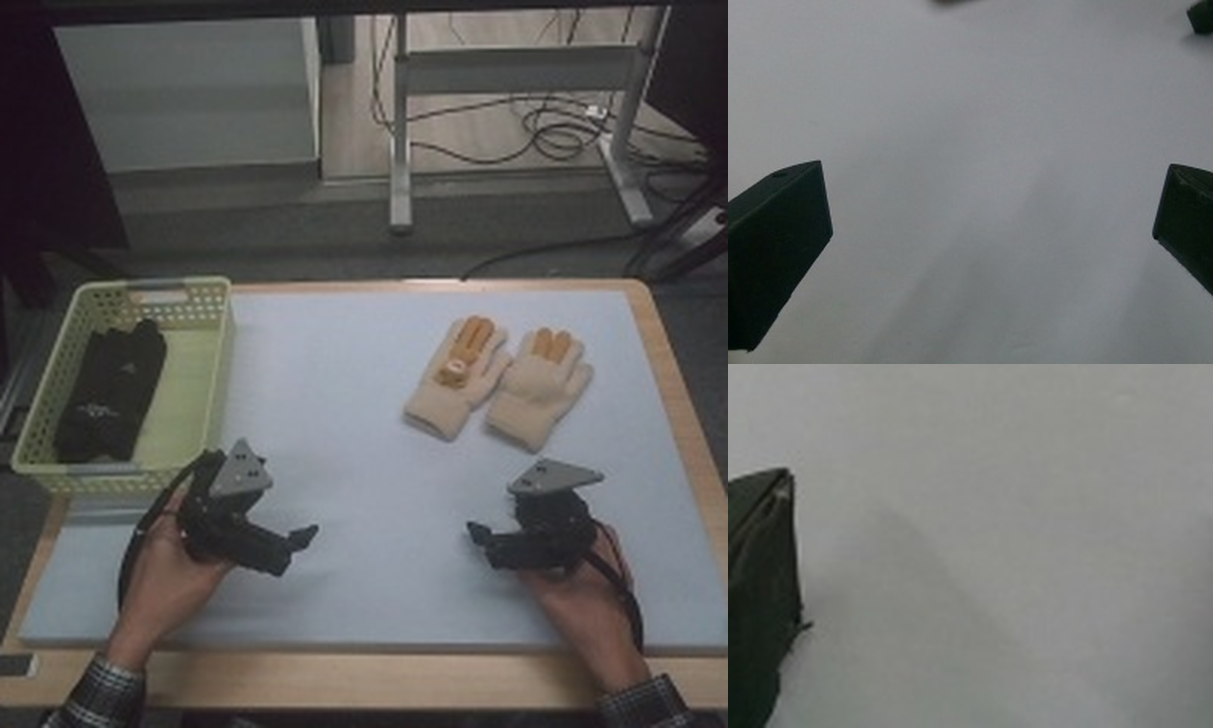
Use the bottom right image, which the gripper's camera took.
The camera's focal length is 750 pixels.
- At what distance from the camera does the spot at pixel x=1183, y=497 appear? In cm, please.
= 11.9
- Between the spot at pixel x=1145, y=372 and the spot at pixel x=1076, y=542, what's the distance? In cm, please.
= 3.5
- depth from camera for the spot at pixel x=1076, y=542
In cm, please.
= 11.6
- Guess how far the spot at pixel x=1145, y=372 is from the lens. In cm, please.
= 12.8
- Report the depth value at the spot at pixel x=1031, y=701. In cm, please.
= 10.7
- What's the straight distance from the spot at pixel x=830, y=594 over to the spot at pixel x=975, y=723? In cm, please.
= 2.9
